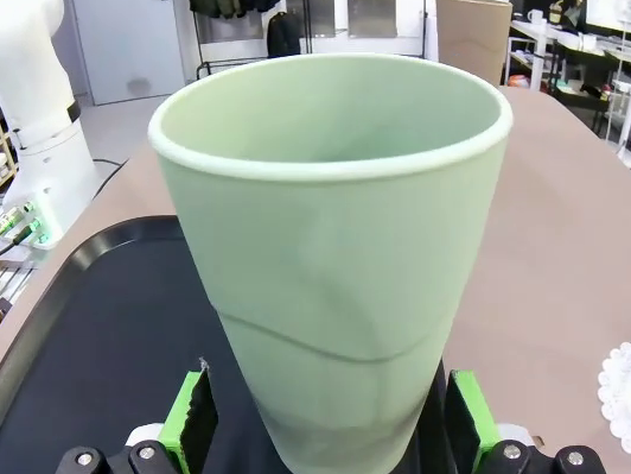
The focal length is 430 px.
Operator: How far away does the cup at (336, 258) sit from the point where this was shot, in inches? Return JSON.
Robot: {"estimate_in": 3.0}
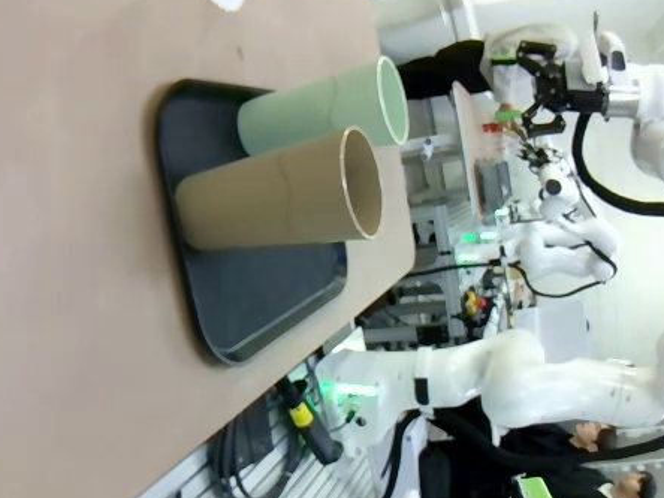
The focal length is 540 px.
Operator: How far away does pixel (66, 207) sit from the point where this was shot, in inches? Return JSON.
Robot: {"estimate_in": 13.4}
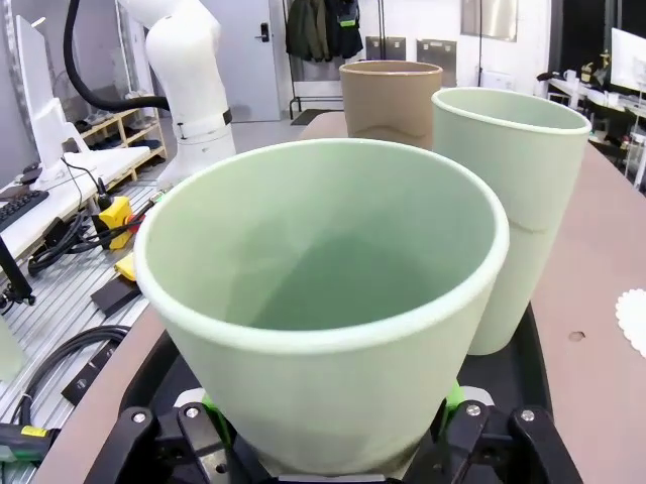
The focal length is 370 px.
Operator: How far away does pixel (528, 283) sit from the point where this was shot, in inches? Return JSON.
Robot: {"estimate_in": 7.4}
